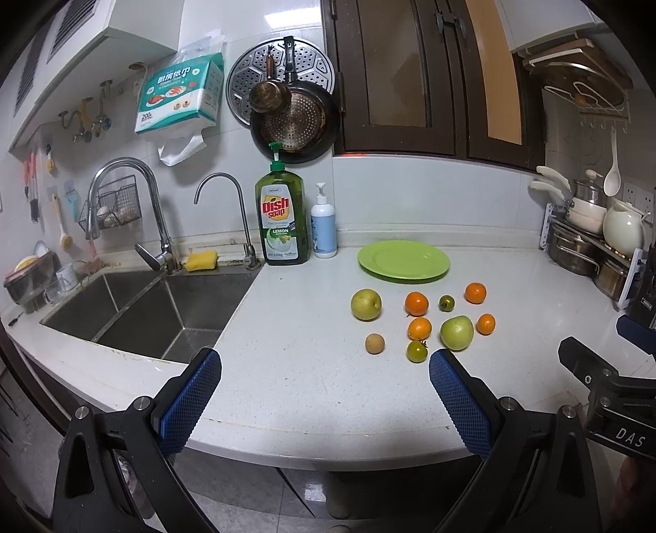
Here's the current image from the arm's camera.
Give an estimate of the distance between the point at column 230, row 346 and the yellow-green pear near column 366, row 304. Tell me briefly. Estimated: 218 mm.
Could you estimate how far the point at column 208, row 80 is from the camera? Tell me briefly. It's about 424 mm away.
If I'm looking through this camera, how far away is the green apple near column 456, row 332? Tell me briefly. About 299 mm.
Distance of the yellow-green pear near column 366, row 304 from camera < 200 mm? No
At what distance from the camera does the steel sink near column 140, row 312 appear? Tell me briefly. Approximately 543 mm.
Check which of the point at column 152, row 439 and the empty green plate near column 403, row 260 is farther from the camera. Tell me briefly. The empty green plate near column 403, row 260 is farther.
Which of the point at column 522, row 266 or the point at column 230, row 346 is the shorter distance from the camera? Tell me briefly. The point at column 230, row 346 is closer to the camera.
